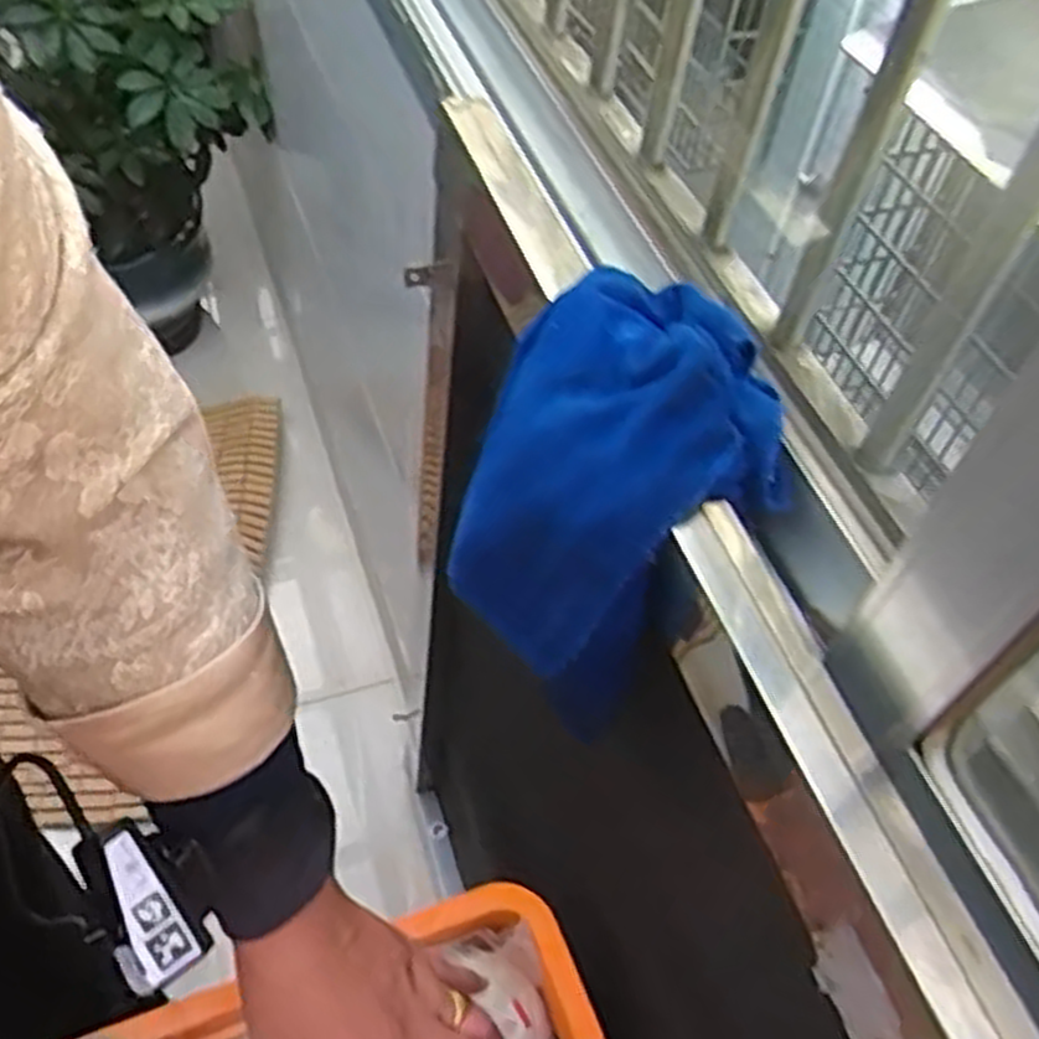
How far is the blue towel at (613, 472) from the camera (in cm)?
42.9
